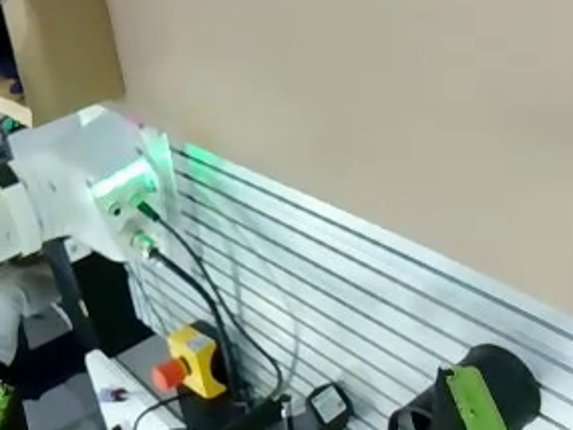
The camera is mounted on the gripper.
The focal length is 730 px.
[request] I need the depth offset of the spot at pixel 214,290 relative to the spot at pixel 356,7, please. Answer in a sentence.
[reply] The gap is 56.4 cm.
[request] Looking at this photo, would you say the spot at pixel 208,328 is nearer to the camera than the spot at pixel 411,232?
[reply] No
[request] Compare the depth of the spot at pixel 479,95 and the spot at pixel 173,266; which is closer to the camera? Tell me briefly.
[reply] Should be the spot at pixel 479,95.
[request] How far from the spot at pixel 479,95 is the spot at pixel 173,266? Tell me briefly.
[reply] Approximately 62.9 cm.
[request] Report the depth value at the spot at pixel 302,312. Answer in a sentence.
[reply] The camera is 78.6 cm from the spot at pixel 302,312.
